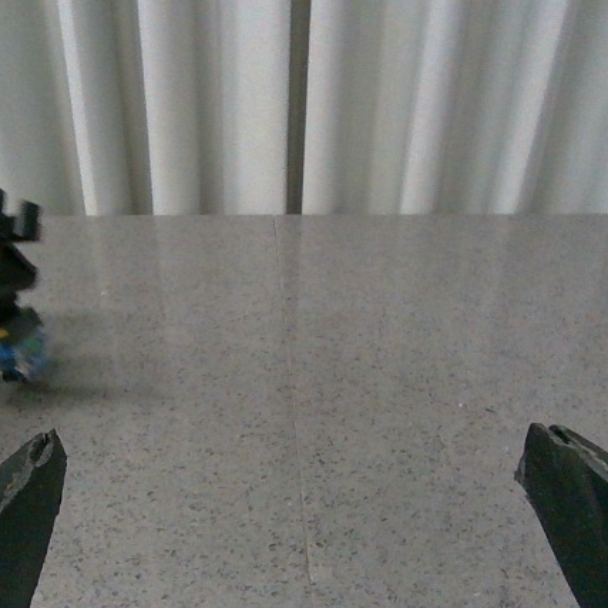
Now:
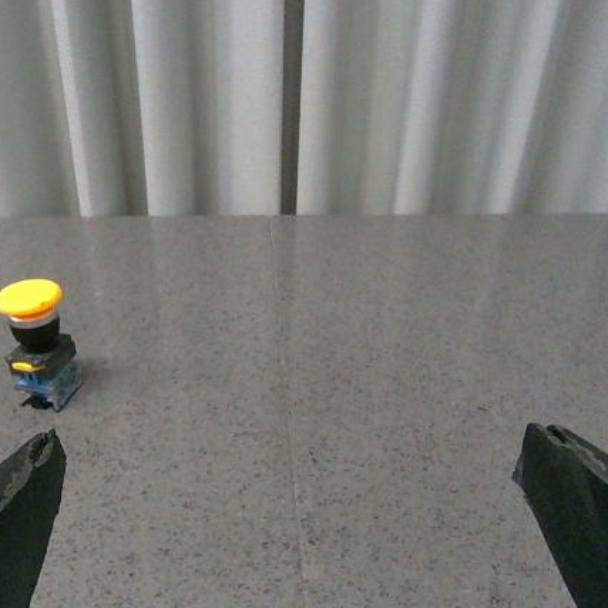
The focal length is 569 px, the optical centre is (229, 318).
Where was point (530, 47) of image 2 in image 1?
[538, 47]
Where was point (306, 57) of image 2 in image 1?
[313, 56]
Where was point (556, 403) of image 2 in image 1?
[564, 405]
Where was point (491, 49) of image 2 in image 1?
[499, 48]
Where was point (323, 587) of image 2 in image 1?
[331, 590]
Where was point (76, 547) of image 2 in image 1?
[82, 548]
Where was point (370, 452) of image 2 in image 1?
[378, 453]
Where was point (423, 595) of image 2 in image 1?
[432, 599]
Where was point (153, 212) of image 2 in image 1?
[158, 212]
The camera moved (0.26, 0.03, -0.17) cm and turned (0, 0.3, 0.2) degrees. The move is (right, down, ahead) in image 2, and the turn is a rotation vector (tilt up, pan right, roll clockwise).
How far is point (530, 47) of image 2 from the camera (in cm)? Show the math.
Same point in image 1: (538, 47)
Lens distortion: small
Without the rotation = (538, 47) rotated by (0, -0.3, -0.2) degrees = (533, 47)
Parallax in x = 533 - 530 = 3 px, too small to triangulate
Estimated depth ~ 58.9 cm
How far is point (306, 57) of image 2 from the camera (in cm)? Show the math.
Same point in image 1: (313, 56)
Lens distortion: small
Without the rotation = (313, 56) rotated by (0, -0.3, -0.2) degrees = (309, 56)
Parallax in x = 309 - 306 = 3 px, too small to triangulate
Estimated depth ~ 60.2 cm
